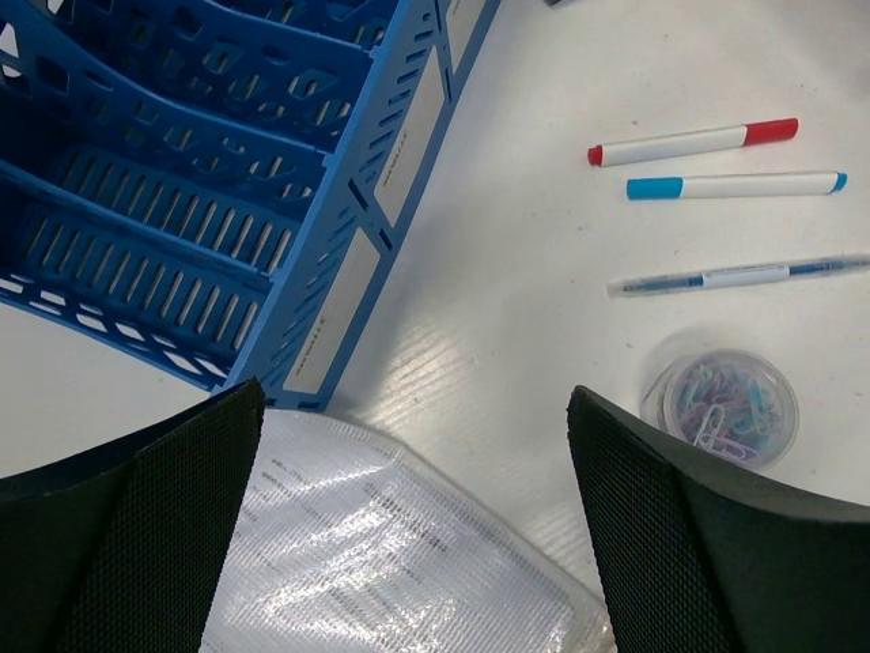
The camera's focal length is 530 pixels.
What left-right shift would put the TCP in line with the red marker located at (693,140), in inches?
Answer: Right: 6.4in.
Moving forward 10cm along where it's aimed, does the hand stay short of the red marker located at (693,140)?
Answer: Yes.
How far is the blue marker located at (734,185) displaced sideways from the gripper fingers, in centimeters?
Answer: Right: 18.3cm.
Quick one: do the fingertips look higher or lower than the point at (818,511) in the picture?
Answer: Higher.
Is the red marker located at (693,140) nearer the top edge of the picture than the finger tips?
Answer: Yes.
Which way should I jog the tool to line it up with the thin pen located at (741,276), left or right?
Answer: Right.
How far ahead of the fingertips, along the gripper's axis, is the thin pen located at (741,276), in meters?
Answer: 0.138m.
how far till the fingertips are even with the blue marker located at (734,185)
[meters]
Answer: 0.187m.
